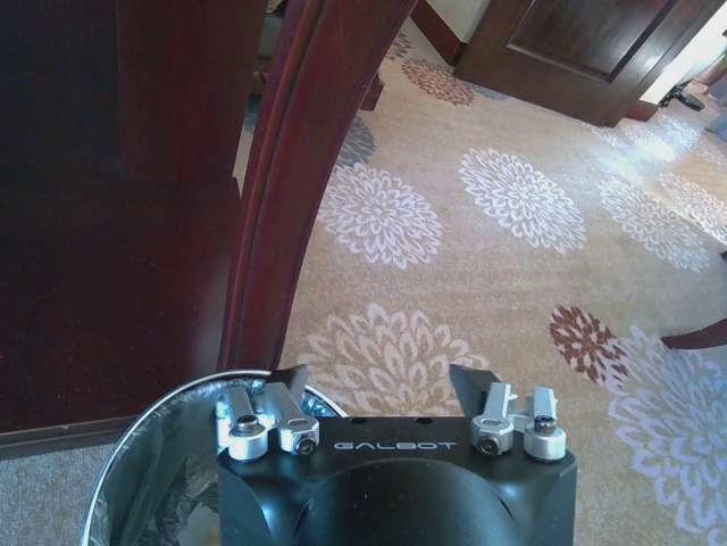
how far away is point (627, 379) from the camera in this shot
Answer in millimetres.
988 millimetres
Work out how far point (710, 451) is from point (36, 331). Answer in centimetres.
124.6 centimetres
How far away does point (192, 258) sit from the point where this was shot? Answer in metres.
0.684 metres
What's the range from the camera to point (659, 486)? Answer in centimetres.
82.9 centimetres
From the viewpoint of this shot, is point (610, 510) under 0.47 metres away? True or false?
false
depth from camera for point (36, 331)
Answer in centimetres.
53.5 centimetres
